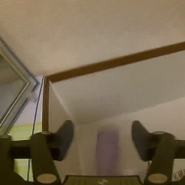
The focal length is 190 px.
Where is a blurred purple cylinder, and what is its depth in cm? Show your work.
Position in the image: (106, 152)
Opposite edges: (95, 150), (119, 151)
Apparent size = sqrt((119 - 95)^2 + (151 - 150)^2) = 24 px
Physical size ≈ 3.3 cm
Depth = focal length * physical size / apparent size = 190 * 3.3 / 24 = 26.1 cm
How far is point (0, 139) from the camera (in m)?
0.085
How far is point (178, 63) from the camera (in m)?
0.228
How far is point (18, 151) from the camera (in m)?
0.086
